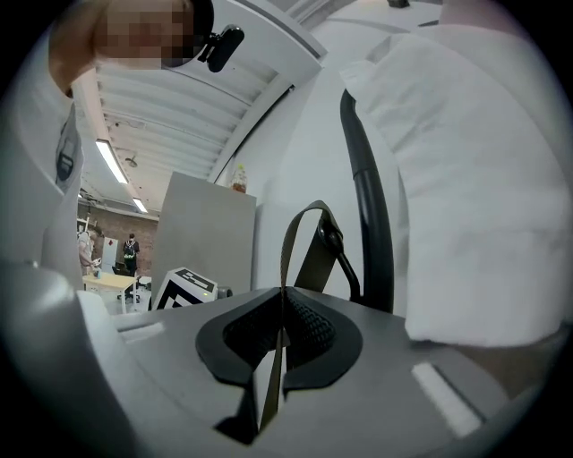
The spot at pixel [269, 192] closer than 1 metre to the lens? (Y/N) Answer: Y
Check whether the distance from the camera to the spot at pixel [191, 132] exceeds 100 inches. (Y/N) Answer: N
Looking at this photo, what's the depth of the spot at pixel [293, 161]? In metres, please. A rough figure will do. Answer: about 0.57 metres
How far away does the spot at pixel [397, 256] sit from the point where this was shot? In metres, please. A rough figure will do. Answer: about 0.23 metres
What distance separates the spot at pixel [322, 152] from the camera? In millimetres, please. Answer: about 447 millimetres
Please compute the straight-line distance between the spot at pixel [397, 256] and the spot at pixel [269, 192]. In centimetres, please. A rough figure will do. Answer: about 59 centimetres
